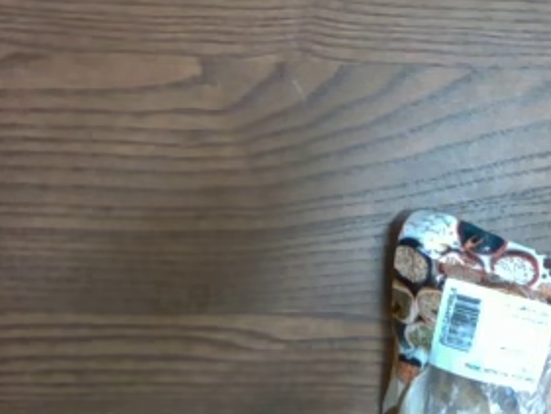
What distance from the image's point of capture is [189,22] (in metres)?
0.323

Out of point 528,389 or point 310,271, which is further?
point 310,271

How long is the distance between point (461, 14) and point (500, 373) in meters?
0.174

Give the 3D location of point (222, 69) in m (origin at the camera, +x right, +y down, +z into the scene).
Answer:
(-0.023, -0.064, 0.320)

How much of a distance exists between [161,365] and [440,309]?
13.8 centimetres

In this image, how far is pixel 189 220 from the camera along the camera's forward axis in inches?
12.51

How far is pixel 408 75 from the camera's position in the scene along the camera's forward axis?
1.018ft

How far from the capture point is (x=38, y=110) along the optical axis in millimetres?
328

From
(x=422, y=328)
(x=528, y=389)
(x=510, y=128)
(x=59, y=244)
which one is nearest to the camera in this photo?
(x=528, y=389)

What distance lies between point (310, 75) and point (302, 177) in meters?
0.049

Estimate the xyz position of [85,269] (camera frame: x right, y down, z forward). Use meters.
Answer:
(-0.087, 0.030, 0.322)

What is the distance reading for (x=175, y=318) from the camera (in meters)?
0.316

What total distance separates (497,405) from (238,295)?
0.433 ft

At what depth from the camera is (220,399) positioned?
312 mm

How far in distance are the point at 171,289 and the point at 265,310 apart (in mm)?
45

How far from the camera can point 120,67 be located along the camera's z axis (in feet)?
1.067

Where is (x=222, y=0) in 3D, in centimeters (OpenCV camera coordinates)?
(-2.3, -9.7, 32.2)

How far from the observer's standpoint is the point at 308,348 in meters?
0.309

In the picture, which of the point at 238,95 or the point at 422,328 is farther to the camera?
the point at 238,95

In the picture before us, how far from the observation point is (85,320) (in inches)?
12.64

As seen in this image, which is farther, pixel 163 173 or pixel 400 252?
pixel 163 173

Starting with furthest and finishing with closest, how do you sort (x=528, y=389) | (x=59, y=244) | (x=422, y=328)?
(x=59, y=244) > (x=422, y=328) > (x=528, y=389)
